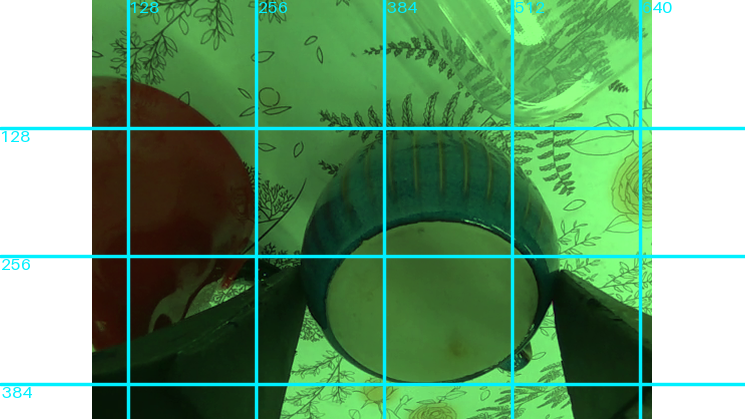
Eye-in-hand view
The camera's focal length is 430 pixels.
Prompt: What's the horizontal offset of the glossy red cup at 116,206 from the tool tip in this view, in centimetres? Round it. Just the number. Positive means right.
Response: -8

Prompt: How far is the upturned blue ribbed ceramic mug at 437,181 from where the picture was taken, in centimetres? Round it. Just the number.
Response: 12

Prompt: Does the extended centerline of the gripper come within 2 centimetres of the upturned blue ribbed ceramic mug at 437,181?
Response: No

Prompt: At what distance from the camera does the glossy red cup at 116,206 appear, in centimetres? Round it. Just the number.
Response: 11

